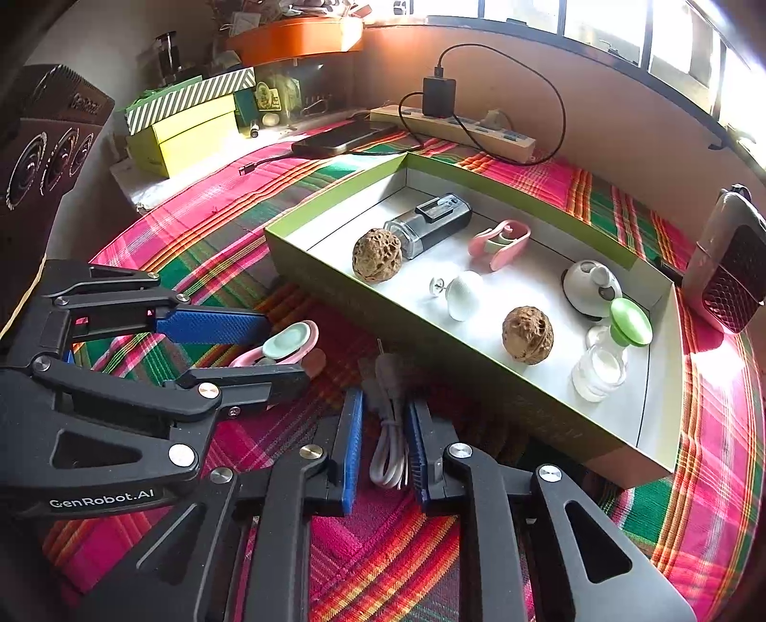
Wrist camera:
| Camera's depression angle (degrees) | 51 degrees |
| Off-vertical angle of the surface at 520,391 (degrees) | 2 degrees |
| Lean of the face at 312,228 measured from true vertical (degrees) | 1 degree |
